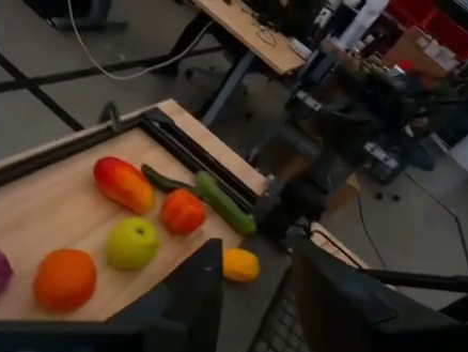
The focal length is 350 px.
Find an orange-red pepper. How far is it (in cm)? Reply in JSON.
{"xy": [182, 213], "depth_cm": 57.8}
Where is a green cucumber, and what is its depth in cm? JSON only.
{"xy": [242, 223], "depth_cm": 68.6}
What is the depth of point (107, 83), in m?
2.349
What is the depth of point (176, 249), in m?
0.585
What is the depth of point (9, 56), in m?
2.008
